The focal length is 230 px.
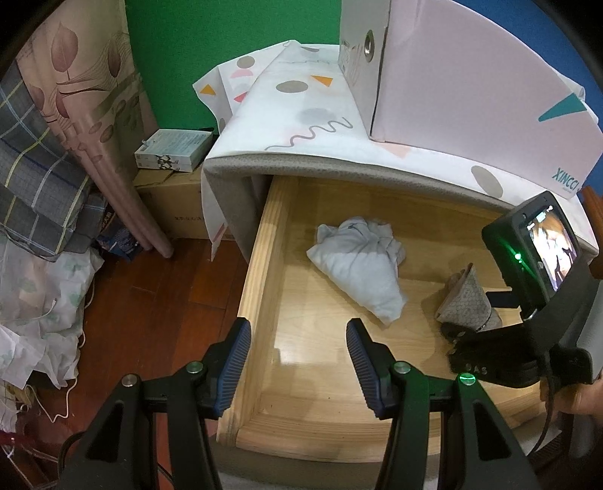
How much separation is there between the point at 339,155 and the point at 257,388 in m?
0.189

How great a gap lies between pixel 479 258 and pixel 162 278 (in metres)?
0.747

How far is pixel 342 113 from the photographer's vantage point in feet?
0.511

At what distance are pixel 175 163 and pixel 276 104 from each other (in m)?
0.415

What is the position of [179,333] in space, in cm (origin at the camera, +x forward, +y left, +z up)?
(53.2, 31.0, -19.4)

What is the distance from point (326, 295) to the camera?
235 millimetres

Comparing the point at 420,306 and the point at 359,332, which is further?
the point at 420,306

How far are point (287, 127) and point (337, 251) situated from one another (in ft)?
0.396

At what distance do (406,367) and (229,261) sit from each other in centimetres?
59.8

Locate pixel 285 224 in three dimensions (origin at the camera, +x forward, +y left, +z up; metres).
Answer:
(0.235, 0.013, 0.035)

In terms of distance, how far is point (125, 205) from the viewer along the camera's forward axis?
39.0cm

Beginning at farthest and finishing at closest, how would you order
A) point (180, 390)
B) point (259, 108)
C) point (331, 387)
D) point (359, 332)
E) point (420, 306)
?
point (420, 306) > point (331, 387) > point (259, 108) > point (359, 332) > point (180, 390)

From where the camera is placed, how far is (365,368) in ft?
0.276

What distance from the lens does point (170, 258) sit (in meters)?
0.634

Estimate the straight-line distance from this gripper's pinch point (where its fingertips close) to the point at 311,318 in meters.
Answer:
0.098

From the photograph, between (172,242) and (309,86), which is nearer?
(309,86)

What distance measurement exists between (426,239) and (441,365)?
15.5cm

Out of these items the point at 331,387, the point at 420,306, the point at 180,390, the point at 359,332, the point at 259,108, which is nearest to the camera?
the point at 180,390

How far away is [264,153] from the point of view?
0.438 ft

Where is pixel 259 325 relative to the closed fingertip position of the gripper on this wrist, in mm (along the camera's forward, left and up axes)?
(32, 28, -13)

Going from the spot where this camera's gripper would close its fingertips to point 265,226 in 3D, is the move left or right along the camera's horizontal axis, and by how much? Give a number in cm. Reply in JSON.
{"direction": "left", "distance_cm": 2.6}

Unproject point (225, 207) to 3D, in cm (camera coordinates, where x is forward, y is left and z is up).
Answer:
(18.1, 6.0, 4.2)

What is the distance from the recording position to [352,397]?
18.7 cm

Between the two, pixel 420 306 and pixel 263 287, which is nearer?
pixel 263 287

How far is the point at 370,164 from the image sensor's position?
0.126 meters

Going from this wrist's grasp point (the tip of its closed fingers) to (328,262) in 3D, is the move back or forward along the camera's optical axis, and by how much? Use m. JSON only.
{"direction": "forward", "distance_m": 0.088}

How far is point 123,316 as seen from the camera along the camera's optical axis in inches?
21.61
